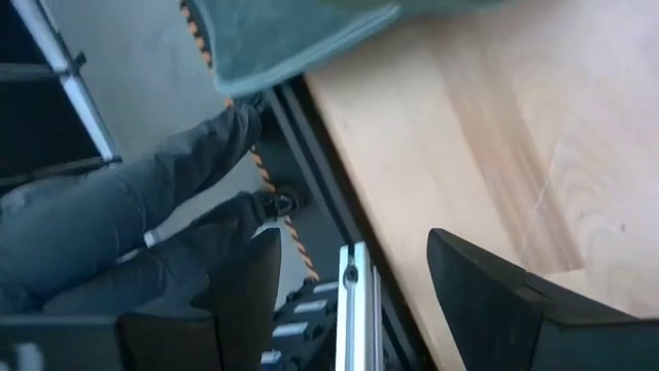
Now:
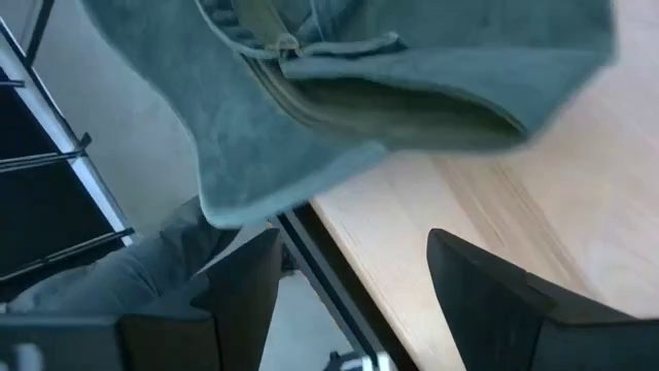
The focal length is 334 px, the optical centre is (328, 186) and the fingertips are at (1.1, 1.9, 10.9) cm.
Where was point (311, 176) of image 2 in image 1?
[327, 39]
